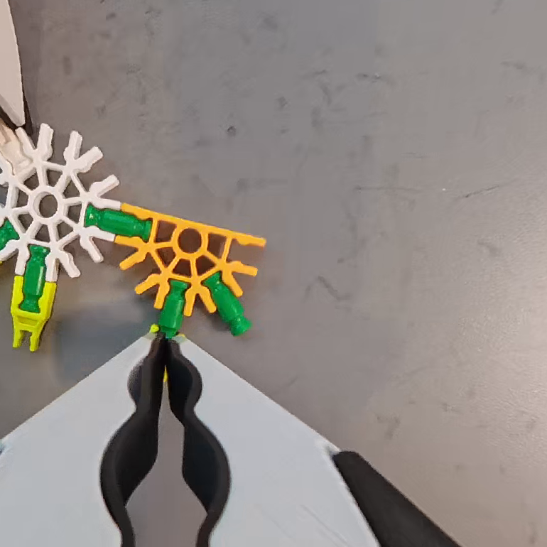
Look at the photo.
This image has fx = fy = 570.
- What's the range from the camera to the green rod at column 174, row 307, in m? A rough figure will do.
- 0.15m, roughly.
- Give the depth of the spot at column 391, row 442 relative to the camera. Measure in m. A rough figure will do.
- Roughly 0.17m.
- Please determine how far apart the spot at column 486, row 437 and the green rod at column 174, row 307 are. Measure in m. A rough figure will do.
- Roughly 0.10m.
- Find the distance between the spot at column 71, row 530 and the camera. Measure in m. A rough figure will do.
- I'd estimate 0.07m.
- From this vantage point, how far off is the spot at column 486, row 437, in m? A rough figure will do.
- Around 0.17m.
